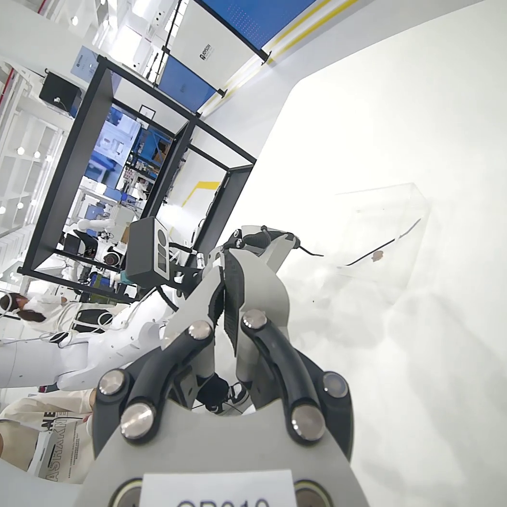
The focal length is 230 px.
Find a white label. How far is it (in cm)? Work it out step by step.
Position in the image: (246, 488)
Edge pixels: (142, 488), (293, 488)
Apparent size = 293 - 142 = 151 px
Actual size ~ 3.2 cm
Depth = focal length * actual size / apparent size = 230 * 3.2 / 151 = 4.9 cm
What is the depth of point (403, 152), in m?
0.280
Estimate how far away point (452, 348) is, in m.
0.184
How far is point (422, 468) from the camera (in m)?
0.169
